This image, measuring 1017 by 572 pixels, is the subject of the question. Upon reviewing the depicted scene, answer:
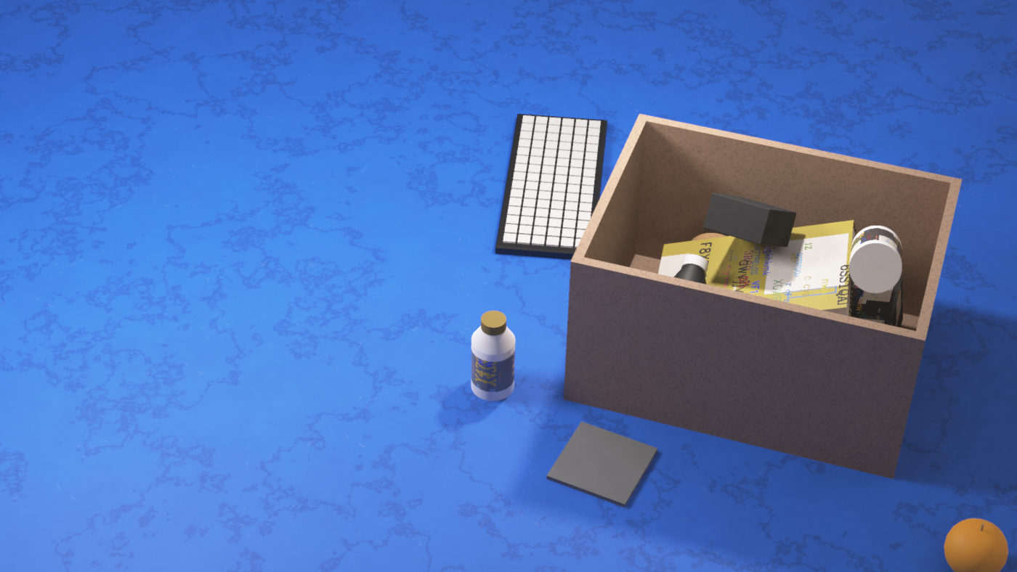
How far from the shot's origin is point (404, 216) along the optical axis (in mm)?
2460

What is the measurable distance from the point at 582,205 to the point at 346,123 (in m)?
0.389

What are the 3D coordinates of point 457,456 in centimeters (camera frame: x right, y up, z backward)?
(-6.0, -19.9, -213.0)

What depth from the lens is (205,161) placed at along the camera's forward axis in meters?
2.545

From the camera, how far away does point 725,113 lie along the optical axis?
2.651m

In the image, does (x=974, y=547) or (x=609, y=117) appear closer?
(x=974, y=547)

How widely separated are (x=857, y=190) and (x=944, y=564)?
1.565 feet

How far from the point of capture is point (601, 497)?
2.081 m

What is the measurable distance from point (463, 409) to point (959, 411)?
59.8 cm

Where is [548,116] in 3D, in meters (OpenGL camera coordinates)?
(0.058, 0.243, -2.614)

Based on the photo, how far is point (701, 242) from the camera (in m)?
2.258

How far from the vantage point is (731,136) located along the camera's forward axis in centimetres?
224.0

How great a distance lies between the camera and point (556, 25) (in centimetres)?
281.7

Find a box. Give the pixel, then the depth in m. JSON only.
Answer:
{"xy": [750, 220], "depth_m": 2.133}

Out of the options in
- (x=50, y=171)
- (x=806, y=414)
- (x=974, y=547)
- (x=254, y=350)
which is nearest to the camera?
(x=974, y=547)

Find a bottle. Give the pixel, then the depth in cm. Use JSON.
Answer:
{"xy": [875, 259], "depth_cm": 206.5}

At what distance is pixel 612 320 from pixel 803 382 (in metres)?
0.227

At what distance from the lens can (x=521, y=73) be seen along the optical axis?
2.718 metres

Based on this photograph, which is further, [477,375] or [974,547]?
[477,375]
